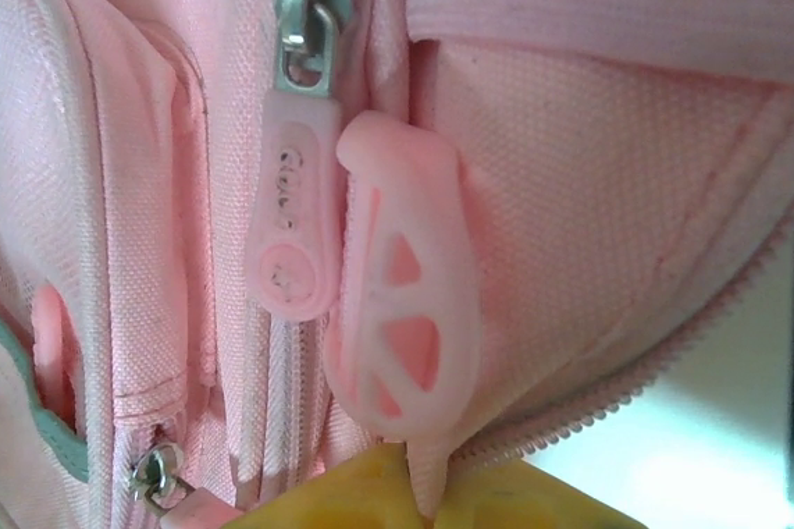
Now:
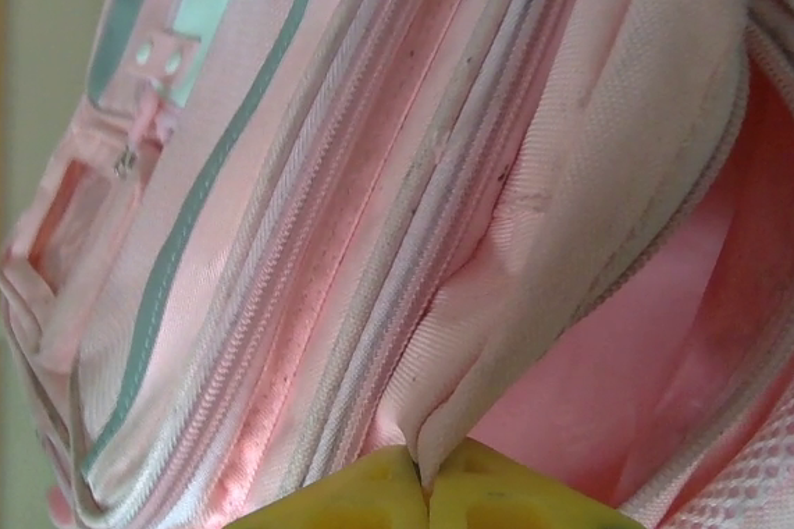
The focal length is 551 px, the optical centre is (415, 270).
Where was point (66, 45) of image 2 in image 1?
out of view
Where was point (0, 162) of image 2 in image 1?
out of view
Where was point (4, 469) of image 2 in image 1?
out of view
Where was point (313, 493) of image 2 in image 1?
on the gripper
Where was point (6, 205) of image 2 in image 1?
out of view
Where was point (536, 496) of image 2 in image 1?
on the gripper
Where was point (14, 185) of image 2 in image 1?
out of view
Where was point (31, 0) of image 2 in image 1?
out of view
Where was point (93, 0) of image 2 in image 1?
out of view
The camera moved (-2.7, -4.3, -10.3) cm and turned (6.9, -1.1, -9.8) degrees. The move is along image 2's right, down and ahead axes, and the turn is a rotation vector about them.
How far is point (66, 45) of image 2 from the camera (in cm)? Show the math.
Same point in image 1: out of view, so can't triangulate
Depth: about 51.3 cm
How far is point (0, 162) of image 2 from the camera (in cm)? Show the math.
Same point in image 1: out of view, so can't triangulate
Depth: about 49.1 cm
